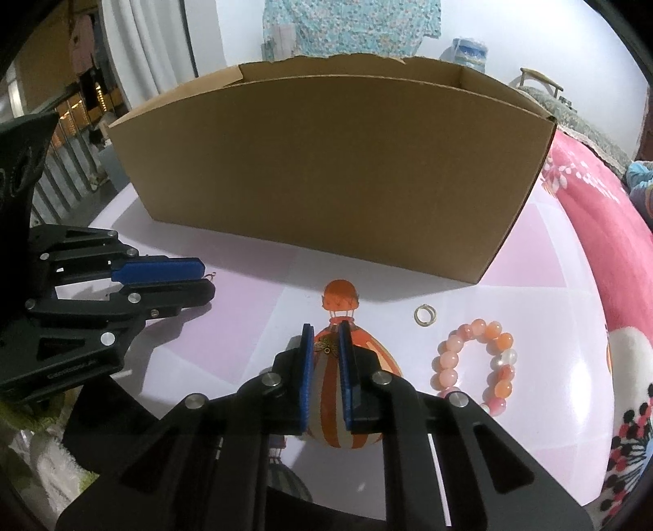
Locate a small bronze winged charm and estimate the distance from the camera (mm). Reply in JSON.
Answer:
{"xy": [325, 347], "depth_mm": 129}

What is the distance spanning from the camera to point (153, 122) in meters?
0.11

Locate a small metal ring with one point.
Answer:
(425, 315)

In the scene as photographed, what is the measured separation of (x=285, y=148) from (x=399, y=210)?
0.06m

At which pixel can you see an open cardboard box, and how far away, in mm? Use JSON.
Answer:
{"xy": [327, 172], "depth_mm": 114}

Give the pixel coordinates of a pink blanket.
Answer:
[592, 196]

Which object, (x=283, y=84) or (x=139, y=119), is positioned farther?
(x=139, y=119)

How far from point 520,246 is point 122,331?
25.1 centimetres

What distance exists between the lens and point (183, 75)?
3.606 ft

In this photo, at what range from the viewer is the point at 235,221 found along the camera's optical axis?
0.17m

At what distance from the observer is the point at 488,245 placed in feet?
0.38

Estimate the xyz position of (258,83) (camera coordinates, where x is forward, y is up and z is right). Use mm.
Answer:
(82, 79, -27)

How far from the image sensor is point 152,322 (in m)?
0.14

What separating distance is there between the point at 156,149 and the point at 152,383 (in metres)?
0.15

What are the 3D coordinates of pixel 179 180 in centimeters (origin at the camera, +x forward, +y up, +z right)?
(15.1, 6.5, -10.3)

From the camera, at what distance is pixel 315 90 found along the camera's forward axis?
0.08 meters

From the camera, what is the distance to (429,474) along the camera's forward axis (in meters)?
0.04

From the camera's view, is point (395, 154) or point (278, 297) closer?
point (395, 154)

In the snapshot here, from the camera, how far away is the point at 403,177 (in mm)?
103

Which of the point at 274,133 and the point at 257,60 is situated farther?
the point at 257,60

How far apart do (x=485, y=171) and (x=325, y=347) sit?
0.379ft
